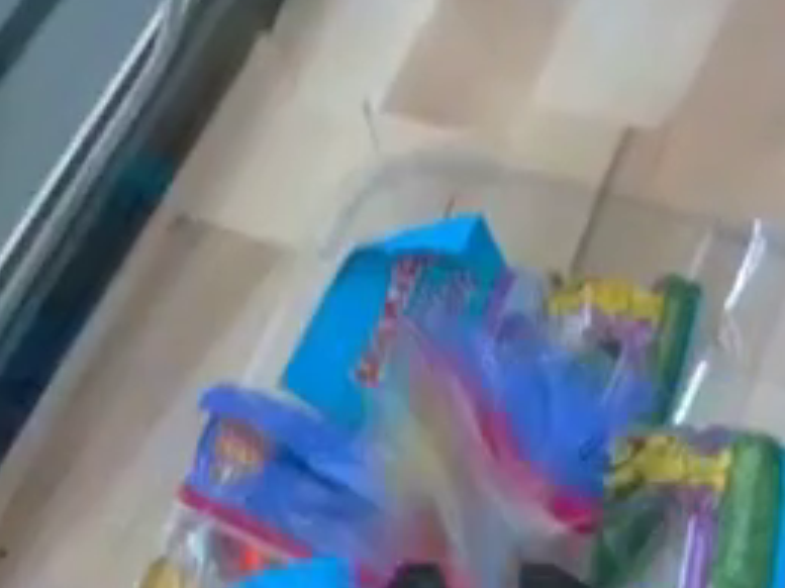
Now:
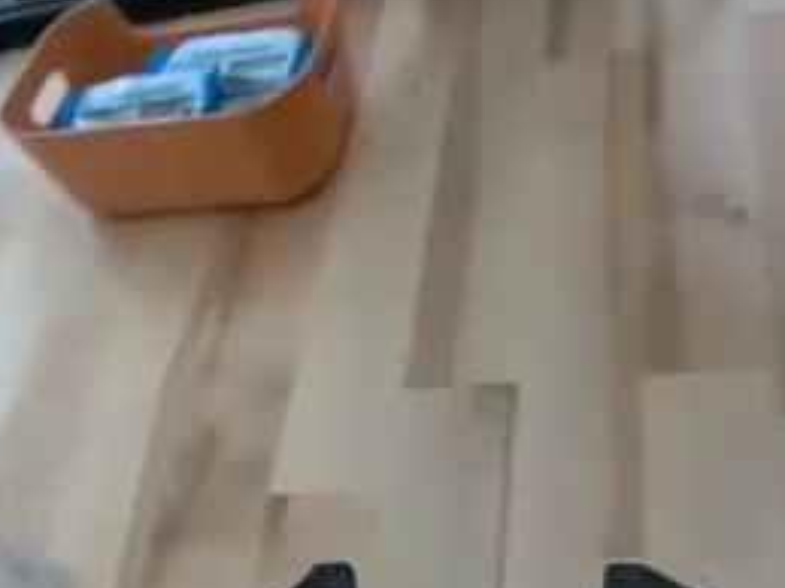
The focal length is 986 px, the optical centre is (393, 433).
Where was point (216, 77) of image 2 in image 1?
out of view
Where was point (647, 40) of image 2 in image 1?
out of view
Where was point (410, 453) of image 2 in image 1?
out of view
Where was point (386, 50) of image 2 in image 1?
out of view
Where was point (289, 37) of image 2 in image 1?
out of view
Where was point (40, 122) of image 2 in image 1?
out of view
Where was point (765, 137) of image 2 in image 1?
out of view
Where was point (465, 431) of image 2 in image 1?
out of view
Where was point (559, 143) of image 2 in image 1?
out of view
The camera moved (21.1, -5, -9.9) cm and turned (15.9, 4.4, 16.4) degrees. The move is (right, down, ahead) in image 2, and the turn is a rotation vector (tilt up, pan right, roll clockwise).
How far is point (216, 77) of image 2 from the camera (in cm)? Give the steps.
In image 1: out of view, so can't triangulate
Depth by eye ≈ 45.7 cm
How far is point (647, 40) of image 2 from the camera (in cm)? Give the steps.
In image 1: out of view, so can't triangulate
Depth by eye ≈ 44.5 cm
